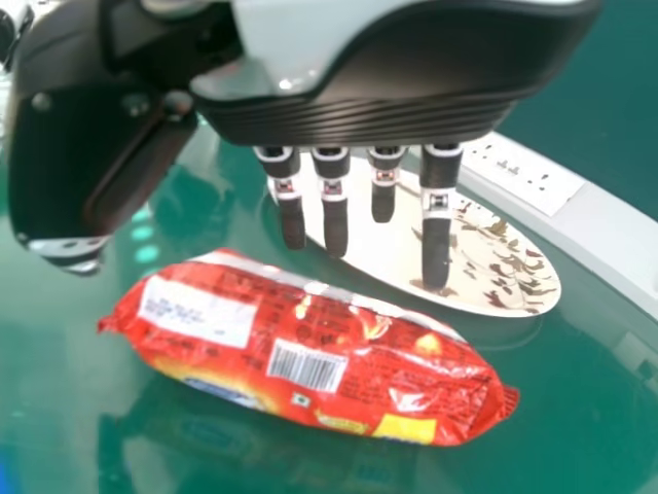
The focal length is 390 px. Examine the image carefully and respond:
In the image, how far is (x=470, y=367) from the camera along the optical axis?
136 millimetres

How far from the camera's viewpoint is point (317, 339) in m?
0.129

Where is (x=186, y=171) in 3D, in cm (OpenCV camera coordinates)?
(-15.0, -6.9, 33.2)

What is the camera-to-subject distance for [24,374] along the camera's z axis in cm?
12.0

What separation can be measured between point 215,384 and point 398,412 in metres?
0.067

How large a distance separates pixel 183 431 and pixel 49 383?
0.198 feet

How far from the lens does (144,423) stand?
0.419 ft

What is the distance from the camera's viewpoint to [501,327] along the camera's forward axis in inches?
10.63

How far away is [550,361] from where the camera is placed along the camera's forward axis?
0.249 m

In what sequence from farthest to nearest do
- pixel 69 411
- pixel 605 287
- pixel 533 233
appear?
pixel 533 233 → pixel 605 287 → pixel 69 411

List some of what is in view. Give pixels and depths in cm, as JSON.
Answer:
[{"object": "packet", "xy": [308, 355], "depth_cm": 12.7}]

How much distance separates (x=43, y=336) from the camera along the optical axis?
0.140m

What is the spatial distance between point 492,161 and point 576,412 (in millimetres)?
461

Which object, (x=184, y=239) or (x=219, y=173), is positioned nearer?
(x=184, y=239)

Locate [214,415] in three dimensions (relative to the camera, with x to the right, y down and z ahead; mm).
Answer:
(-55, 68, 143)

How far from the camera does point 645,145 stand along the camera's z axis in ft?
1.462

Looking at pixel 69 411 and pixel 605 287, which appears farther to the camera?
pixel 605 287
